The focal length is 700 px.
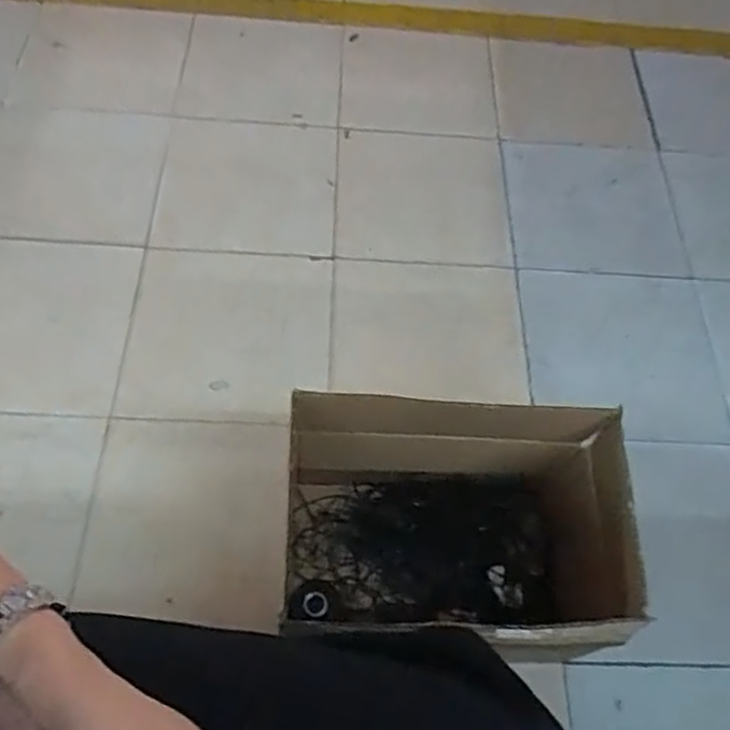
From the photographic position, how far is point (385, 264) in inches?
59.93

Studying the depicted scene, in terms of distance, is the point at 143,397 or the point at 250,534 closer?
the point at 250,534

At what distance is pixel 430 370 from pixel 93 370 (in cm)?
70.2

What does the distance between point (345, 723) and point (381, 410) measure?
23.34 inches

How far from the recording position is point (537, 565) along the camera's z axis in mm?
1119

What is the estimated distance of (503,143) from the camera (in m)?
1.751

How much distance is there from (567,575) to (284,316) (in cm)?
83.8

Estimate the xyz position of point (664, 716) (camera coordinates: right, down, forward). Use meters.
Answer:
(0.479, 0.562, 1.117)

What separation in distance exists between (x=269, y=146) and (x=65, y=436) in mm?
868

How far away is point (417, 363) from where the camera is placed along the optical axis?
1.480m

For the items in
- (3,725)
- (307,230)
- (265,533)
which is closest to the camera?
(3,725)

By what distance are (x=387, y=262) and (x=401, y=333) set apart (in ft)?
0.534

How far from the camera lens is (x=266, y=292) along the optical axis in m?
1.529

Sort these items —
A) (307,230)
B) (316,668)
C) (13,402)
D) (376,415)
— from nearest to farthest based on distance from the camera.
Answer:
(316,668), (376,415), (13,402), (307,230)

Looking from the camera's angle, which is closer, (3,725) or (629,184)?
(3,725)

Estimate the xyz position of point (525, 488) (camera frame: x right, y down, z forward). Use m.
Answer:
(0.265, 0.203, 1.152)

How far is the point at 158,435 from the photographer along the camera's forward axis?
4.181ft

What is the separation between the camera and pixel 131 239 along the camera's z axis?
1.536 metres

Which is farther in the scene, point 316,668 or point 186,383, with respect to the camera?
point 186,383

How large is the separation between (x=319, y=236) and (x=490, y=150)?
1.654 feet

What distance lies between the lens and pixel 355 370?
149.5 centimetres

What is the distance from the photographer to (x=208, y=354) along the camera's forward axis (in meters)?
1.504

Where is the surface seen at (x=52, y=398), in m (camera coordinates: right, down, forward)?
(-0.633, 0.069, 1.416)
